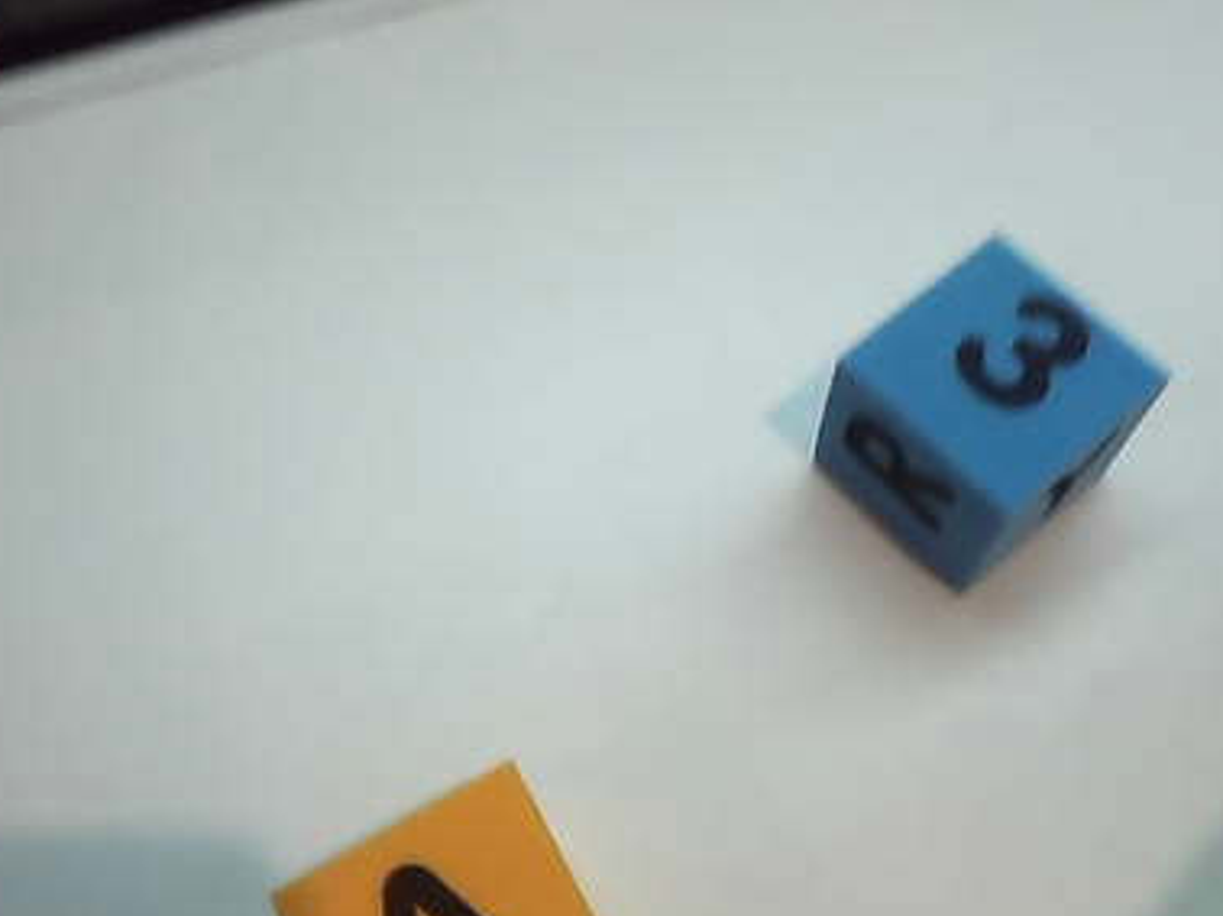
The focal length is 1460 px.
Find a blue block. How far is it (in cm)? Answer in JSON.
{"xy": [994, 396], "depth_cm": 31.3}
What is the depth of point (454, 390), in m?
0.373
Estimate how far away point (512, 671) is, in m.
0.339
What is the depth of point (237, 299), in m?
0.387
